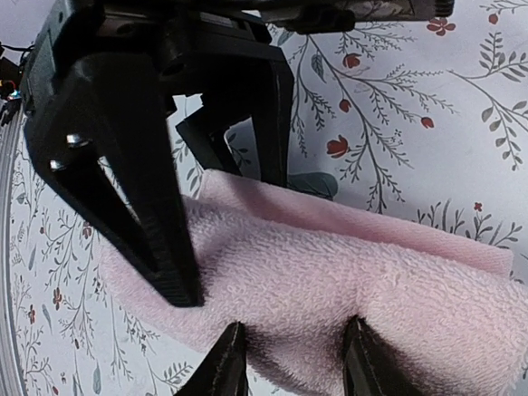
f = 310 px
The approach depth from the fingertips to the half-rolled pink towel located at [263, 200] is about 2 inches.
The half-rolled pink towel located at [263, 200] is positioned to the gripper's left.
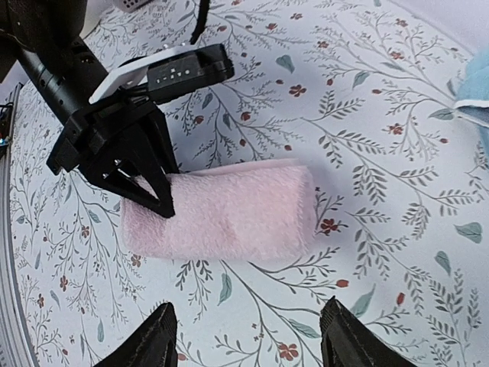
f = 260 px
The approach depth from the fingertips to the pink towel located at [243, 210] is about 3 inches.
